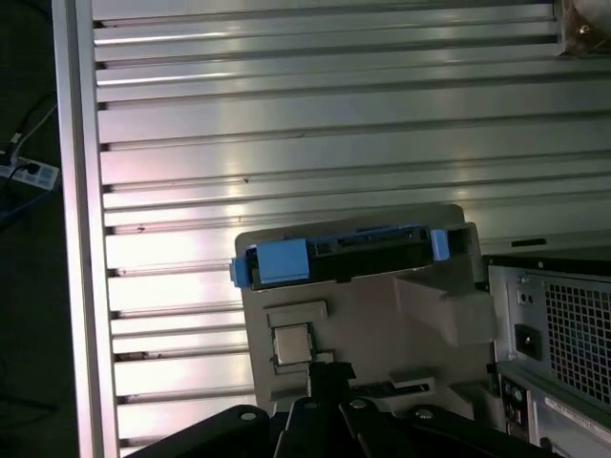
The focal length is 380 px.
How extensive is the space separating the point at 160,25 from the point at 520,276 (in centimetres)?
40.6

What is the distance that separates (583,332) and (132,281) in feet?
1.208

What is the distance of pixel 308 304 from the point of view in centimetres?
34.1

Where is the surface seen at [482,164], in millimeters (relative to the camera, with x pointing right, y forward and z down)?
(174, 366, -68)

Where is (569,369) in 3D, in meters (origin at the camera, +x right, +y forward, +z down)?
(0.194, 0.273, 0.099)

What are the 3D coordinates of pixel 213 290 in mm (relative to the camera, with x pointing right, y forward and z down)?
(-85, 357, 53)

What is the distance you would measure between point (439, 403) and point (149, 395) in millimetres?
272

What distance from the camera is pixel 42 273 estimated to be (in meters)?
1.169

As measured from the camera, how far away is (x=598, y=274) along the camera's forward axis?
0.223 metres

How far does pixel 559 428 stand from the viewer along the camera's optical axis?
269mm

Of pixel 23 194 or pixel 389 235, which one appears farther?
pixel 23 194

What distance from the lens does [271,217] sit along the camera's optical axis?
0.360 meters

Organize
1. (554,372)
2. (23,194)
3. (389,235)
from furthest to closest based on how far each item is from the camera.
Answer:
1. (23,194)
2. (554,372)
3. (389,235)

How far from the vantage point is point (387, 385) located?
0.342 meters

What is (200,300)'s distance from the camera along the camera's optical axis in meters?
0.356

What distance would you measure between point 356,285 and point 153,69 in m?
0.284

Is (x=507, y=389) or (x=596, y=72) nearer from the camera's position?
(x=507, y=389)

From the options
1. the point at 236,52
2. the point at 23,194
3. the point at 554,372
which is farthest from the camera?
the point at 23,194

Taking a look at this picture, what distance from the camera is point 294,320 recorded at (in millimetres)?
343

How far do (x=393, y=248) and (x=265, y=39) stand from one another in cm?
26.7

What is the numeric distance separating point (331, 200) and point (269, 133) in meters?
0.088

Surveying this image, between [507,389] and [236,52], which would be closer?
[507,389]

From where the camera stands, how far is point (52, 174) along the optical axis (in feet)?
3.801
